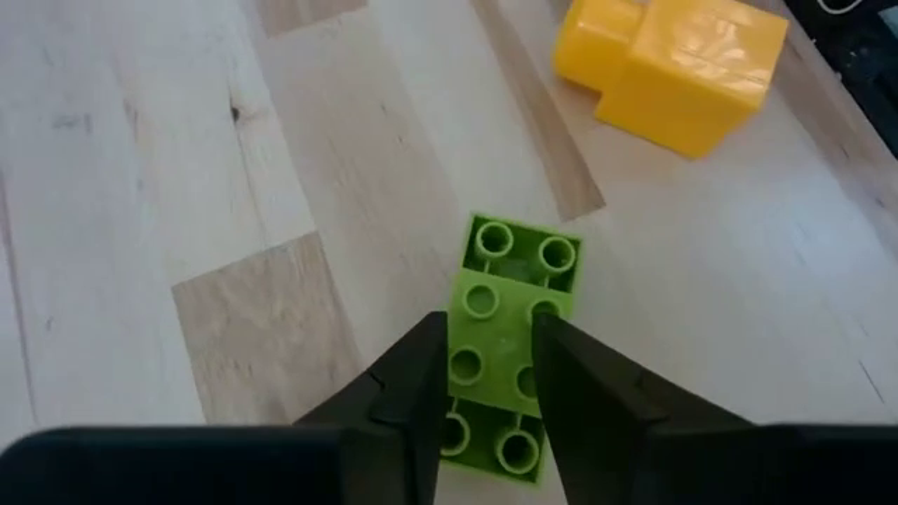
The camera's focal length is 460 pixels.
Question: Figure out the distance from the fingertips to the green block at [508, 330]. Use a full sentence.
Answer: From the fingertips, the distance to the green block at [508, 330] comes to 6 millimetres.

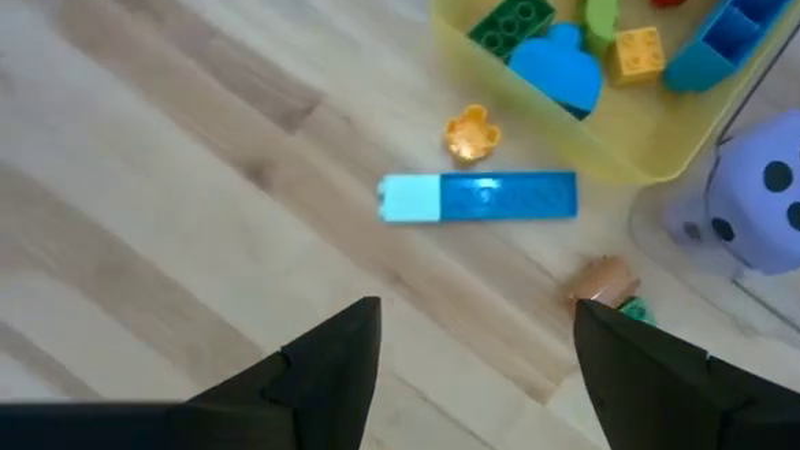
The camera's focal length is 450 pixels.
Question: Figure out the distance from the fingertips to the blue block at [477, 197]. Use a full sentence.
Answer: From the fingertips, the distance to the blue block at [477, 197] comes to 207 millimetres.

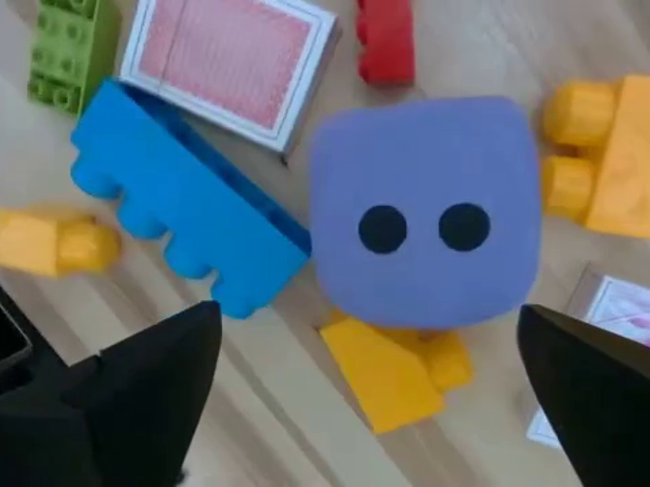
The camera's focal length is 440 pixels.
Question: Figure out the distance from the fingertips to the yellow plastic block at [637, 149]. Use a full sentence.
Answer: From the fingertips, the distance to the yellow plastic block at [637, 149] comes to 142 millimetres.

